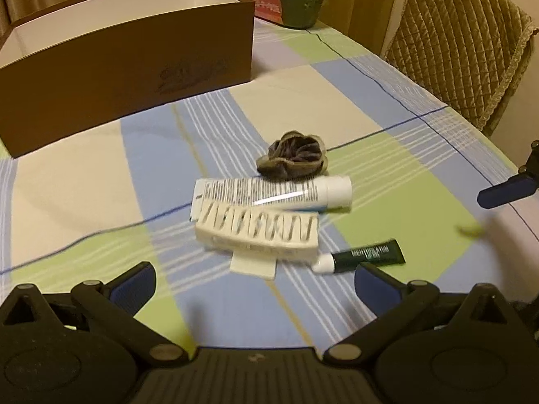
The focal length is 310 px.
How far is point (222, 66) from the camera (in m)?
0.362
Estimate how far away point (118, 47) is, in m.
0.276
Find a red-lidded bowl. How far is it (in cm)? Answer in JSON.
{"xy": [287, 1], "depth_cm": 47.8}
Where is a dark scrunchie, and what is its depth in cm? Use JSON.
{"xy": [293, 155], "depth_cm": 26.1}
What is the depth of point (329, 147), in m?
0.323
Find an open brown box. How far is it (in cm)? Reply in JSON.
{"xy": [119, 73], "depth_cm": 30.0}
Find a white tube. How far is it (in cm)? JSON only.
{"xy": [275, 194], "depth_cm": 25.5}
